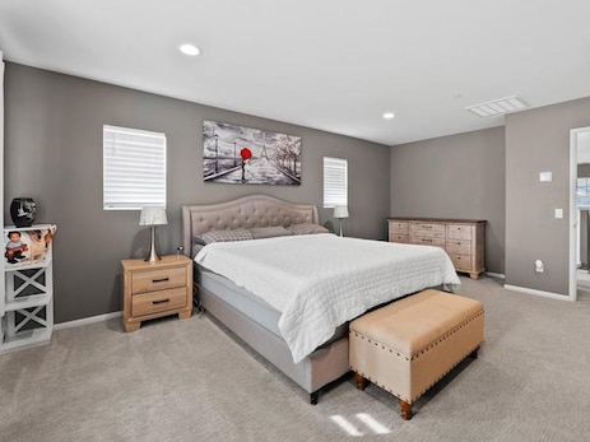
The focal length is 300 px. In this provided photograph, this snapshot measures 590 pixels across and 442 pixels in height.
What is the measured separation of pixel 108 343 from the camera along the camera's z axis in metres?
3.03

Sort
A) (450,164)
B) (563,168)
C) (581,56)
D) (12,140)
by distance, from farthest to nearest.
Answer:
(450,164) → (563,168) → (12,140) → (581,56)

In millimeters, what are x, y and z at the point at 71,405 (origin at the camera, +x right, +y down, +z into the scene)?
(-1420, 1181, 2133)

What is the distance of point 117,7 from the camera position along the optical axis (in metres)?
2.15

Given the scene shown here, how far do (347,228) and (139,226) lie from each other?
3647 mm

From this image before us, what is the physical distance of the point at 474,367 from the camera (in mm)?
2317

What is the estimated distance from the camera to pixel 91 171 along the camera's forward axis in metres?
3.49

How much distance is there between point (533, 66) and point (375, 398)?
11.1ft

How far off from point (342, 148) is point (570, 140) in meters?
3.46

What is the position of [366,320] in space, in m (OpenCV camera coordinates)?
(0.51, 0.69, 2.11)

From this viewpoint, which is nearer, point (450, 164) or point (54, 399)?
point (54, 399)

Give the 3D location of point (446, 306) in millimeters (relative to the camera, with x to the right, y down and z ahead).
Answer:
(1200, 661, 2310)

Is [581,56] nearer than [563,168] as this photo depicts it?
Yes

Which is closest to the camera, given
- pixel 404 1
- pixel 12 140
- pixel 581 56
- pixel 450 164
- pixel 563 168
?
pixel 404 1

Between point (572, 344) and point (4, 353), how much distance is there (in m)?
5.02

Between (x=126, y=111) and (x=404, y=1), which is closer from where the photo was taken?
(x=404, y=1)

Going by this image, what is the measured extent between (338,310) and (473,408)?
1022 mm

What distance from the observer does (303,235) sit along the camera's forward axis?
458 centimetres

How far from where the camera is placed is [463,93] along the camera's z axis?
3520 mm

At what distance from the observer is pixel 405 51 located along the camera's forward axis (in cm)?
259

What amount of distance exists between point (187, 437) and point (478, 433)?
1.63 meters

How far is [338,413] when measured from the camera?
193cm

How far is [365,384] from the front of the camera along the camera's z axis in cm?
217
